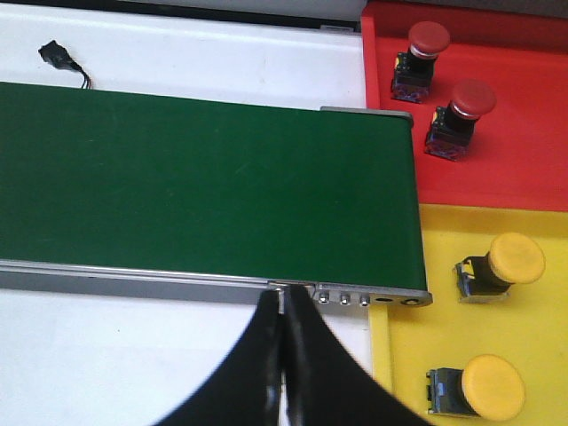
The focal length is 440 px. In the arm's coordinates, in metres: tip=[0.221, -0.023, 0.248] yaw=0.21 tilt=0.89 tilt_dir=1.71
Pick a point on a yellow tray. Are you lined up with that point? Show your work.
Yellow tray: at (524, 328)
Where the gripper would land if lowered straight down: (265, 409)
Error right in the image ~ 0.211 m
Error up in the image ~ 0.057 m
Image right, in the arm's axes = (cos(yaw), sin(yaw)) = (cos(0.21), sin(0.21)) = (0.978, 0.208)
Image up, in the arm's axes = (-sin(yaw), cos(yaw)) = (-0.208, 0.978)
Move = error right * image right + error up * image up = 0.211 * (0.978, 0.208) + 0.057 * (-0.208, 0.978) = (0.195, 0.100) m
New position = tip + move = (0.221, -0.023) + (0.195, 0.100) = (0.416, 0.077) m
Length of the move = sqrt(0.195**2 + 0.100**2) = 0.219 m
Lined up (within 0.02 m)? 0.219 >= 0.02, so no
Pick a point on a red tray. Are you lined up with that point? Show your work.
Red tray: at (513, 168)
Where the gripper would land if lowered straight down: (265, 409)
Error right in the image ~ 0.243 m
Error up in the image ~ 0.212 m
Image right, in the arm's axes = (cos(yaw), sin(yaw)) = (cos(0.21), sin(0.21)) = (0.978, 0.208)
Image up, in the arm's axes = (-sin(yaw), cos(yaw)) = (-0.208, 0.978)
Move = error right * image right + error up * image up = 0.243 * (0.978, 0.208) + 0.212 * (-0.208, 0.978) = (0.194, 0.258) m
New position = tip + move = (0.221, -0.023) + (0.194, 0.258) = (0.415, 0.235) m
Length of the move = sqrt(0.194**2 + 0.258**2) = 0.323 m
Lined up (within 0.02 m)? 0.323 >= 0.02, so no
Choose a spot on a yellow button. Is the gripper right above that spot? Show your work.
Yellow button: at (492, 383)
Where the gripper would land if lowered straight down: (265, 409)
Error right in the image ~ 0.134 m
Error up in the image ~ 0.006 m
Image right, in the arm's axes = (cos(yaw), sin(yaw)) = (cos(0.21), sin(0.21)) = (0.978, 0.208)
Image up, in the arm's axes = (-sin(yaw), cos(yaw)) = (-0.208, 0.978)
Move = error right * image right + error up * image up = 0.134 * (0.978, 0.208) + 0.006 * (-0.208, 0.978) = (0.130, 0.034) m
New position = tip + move = (0.221, -0.023) + (0.130, 0.034) = (0.351, 0.011) m
Length of the move = sqrt(0.130**2 + 0.034**2) = 0.134 m
Lined up (within 0.02 m)? 0.134 >= 0.02, so no
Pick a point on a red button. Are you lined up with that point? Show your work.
Red button: at (429, 35)
Where the gripper would land if lowered straight down: (265, 409)
Error right in the image ~ 0.146 m
Error up in the image ~ 0.301 m
Image right, in the arm's axes = (cos(yaw), sin(yaw)) = (cos(0.21), sin(0.21)) = (0.978, 0.208)
Image up, in the arm's axes = (-sin(yaw), cos(yaw)) = (-0.208, 0.978)
Move = error right * image right + error up * image up = 0.146 * (0.978, 0.208) + 0.301 * (-0.208, 0.978) = (0.080, 0.325) m
New position = tip + move = (0.221, -0.023) + (0.080, 0.325) = (0.301, 0.302) m
Length of the move = sqrt(0.080**2 + 0.325**2) = 0.335 m
Lined up (within 0.02 m)? 0.335 >= 0.02, so no
